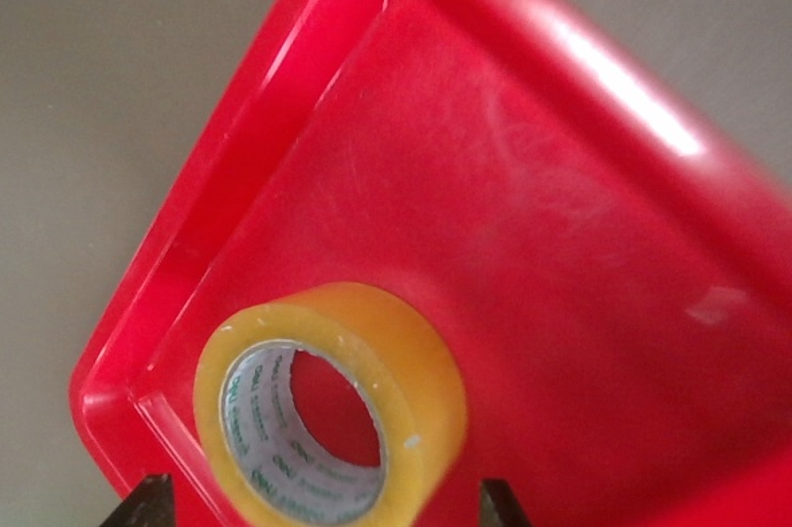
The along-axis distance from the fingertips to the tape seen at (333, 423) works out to 107mm.
